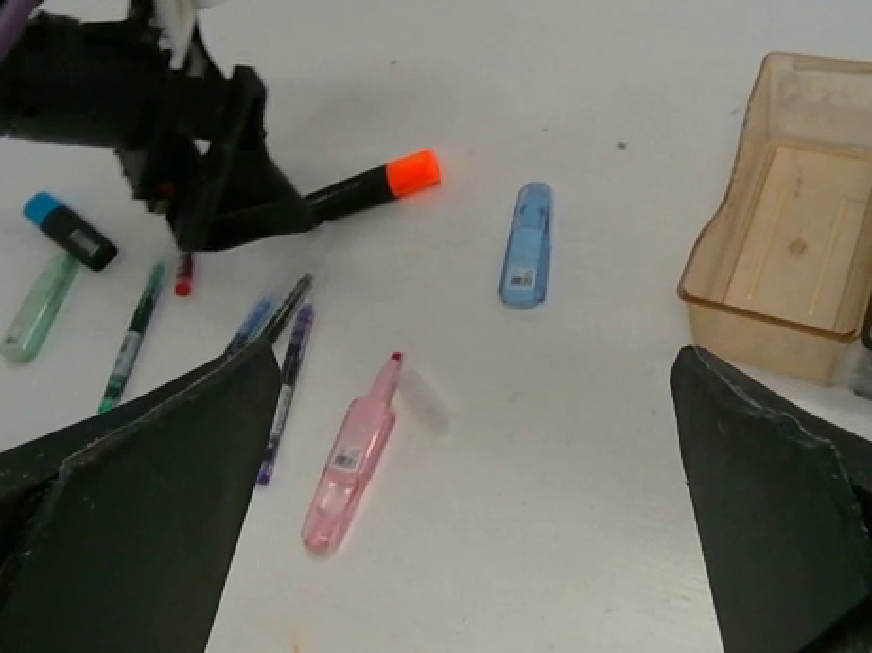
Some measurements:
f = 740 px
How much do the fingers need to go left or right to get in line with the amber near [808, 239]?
6.8 inches to the right.
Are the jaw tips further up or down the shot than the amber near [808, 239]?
Down.
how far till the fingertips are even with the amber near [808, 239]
7.7 inches.
